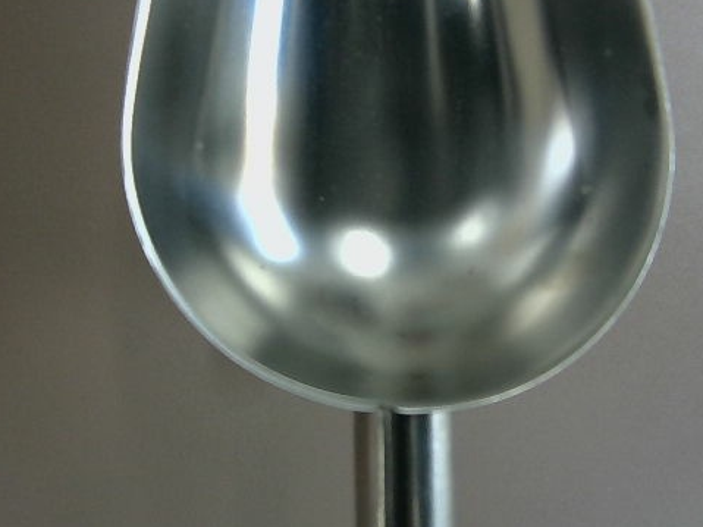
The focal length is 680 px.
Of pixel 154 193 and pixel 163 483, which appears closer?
pixel 154 193

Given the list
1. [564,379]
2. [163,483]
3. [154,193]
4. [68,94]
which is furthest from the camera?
[564,379]

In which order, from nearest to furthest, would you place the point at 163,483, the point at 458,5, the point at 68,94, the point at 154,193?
the point at 154,193
the point at 458,5
the point at 68,94
the point at 163,483

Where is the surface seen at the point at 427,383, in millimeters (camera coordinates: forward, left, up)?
(116, -13, -20)

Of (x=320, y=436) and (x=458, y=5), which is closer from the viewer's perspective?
(x=458, y=5)

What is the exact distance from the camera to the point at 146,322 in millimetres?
211

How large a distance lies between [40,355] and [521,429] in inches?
6.74

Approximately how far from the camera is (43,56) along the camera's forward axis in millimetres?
184

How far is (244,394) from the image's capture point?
0.743 feet

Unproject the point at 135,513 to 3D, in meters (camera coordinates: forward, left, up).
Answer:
(0.227, 0.072, -0.083)

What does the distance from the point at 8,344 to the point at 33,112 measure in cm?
6.9

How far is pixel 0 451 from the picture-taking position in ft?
0.688

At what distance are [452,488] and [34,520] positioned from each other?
145mm

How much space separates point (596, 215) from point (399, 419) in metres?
0.063

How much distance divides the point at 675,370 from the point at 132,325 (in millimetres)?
207

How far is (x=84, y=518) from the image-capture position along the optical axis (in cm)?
22.3

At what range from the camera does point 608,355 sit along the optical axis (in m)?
0.262

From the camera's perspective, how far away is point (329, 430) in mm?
238

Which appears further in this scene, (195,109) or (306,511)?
(306,511)

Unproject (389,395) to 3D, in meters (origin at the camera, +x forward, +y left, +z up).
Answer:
(0.112, -0.006, -0.022)

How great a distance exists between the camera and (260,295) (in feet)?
0.400

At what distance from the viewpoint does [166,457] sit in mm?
225

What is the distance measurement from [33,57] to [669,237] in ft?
0.733
